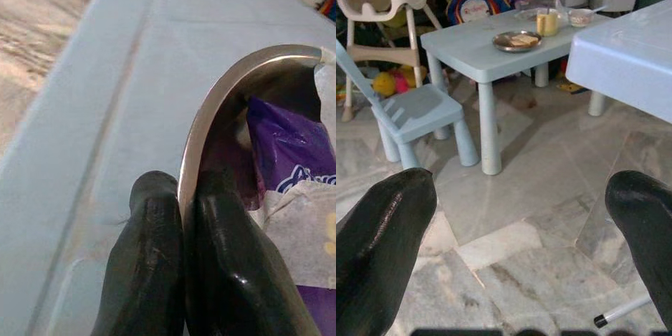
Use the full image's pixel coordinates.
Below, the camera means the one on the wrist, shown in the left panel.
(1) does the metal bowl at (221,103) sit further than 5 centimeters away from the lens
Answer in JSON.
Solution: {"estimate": true}
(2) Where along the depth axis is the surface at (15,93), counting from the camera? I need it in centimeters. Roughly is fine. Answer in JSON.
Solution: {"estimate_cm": 96}
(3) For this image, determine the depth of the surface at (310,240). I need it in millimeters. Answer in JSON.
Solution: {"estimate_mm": 101}
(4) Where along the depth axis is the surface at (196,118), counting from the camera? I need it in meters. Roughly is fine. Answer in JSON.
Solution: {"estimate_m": 0.09}
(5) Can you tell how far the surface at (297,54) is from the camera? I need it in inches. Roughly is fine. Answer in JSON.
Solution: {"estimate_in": 5}
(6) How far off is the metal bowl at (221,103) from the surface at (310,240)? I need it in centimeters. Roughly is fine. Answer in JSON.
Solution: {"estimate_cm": 6}
